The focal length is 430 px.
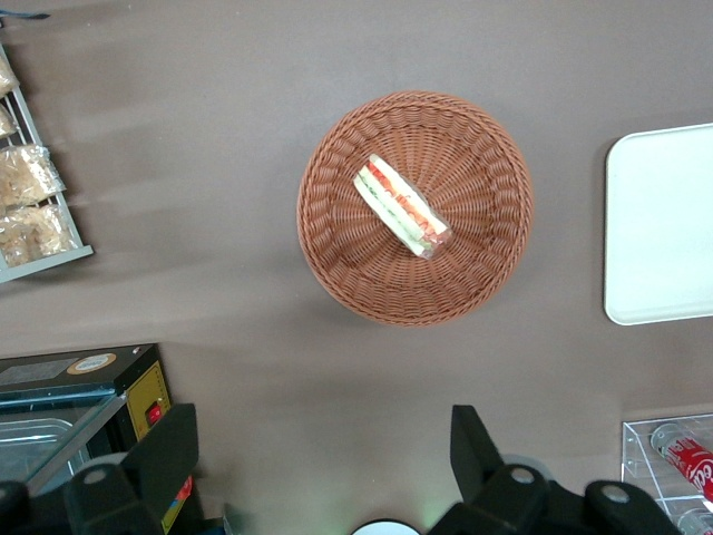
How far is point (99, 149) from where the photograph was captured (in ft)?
1.902

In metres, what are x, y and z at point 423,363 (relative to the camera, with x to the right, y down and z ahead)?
(0.097, 0.136, 0.651)

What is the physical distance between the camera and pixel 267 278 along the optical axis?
0.621 metres

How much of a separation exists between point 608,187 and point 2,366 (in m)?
0.898

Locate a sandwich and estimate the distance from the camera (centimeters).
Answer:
(401, 205), 49.6 centimeters

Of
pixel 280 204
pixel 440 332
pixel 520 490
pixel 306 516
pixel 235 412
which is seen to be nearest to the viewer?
pixel 520 490

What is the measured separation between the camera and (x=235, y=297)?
63.0 cm

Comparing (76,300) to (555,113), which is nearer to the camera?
(555,113)

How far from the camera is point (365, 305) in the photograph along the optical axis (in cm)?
57.8

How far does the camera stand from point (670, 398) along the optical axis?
2.146 feet

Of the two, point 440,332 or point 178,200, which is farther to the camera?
point 440,332

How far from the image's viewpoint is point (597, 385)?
2.140 feet

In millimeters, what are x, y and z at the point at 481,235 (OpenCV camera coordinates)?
(165, -51, 583)

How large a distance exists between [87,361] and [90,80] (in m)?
0.381

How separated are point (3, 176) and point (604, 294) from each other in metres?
0.819

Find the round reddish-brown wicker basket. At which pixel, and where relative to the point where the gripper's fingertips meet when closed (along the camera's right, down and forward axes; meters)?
(335, 269), offset (-0.020, -0.058, 0.417)

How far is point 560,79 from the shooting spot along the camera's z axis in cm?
54.4

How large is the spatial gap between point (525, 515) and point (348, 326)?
551mm

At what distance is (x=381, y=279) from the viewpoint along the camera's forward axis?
60.3 cm
